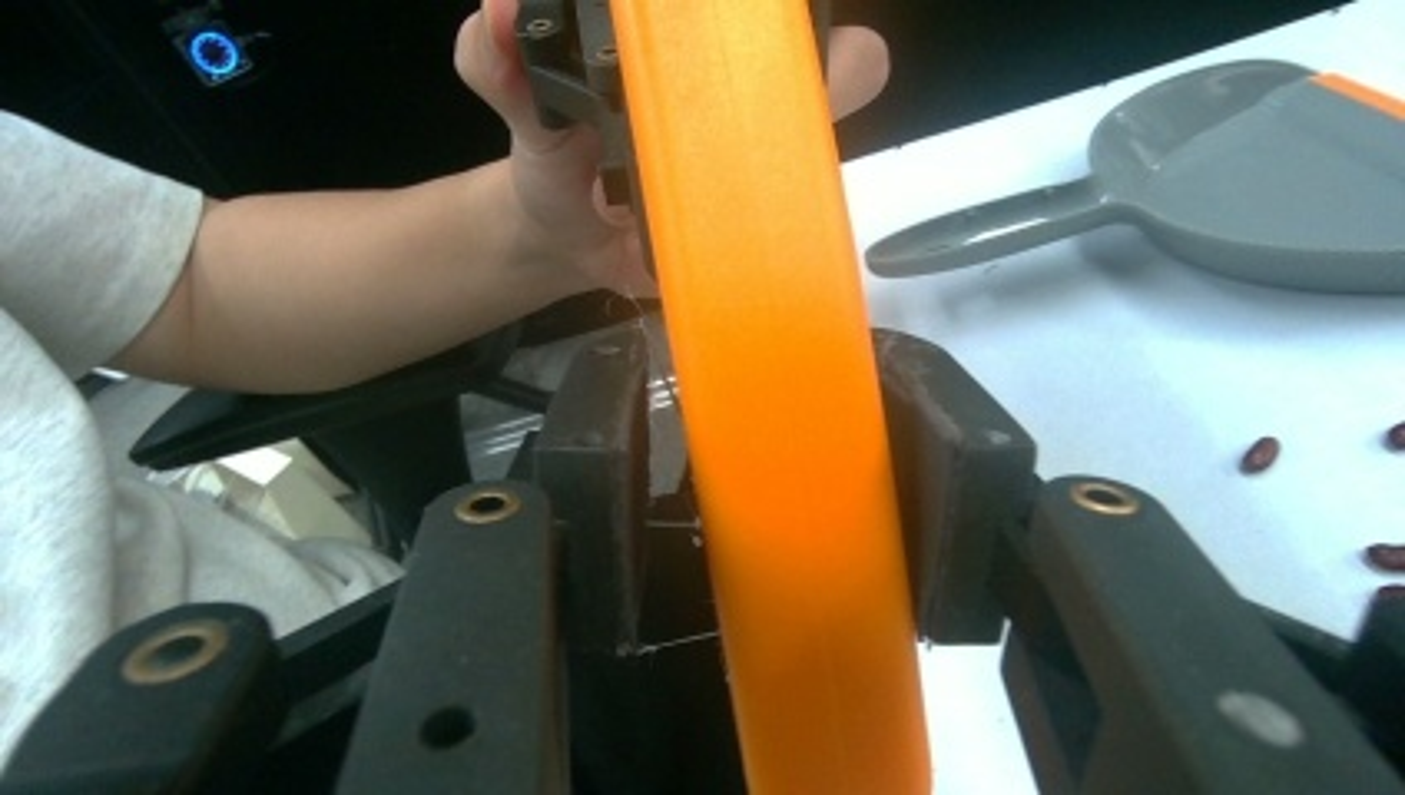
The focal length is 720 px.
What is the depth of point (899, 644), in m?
0.085
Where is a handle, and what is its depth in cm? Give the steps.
Pixel: (1032, 220)
Edge pixels: (983, 207), (998, 258)
Span in the image = sqrt((998 - 983)^2 + (258 - 207)^2) = 53 px
Real span: about 2.4 cm
Depth = focal length * real span / span in the image = 720 * 2.4 / 53 = 32.6 cm
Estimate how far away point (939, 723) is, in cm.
20.5
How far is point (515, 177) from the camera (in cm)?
28.2
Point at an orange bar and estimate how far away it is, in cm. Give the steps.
Pixel: (724, 87)
Edge pixels: (684, 411), (877, 377)
Span in the image = sqrt((877 - 684)^2 + (411 - 377)^2) = 196 px
Real span: about 2.3 cm
Depth = focal length * real span / span in the image = 720 * 2.3 / 196 = 8.4 cm
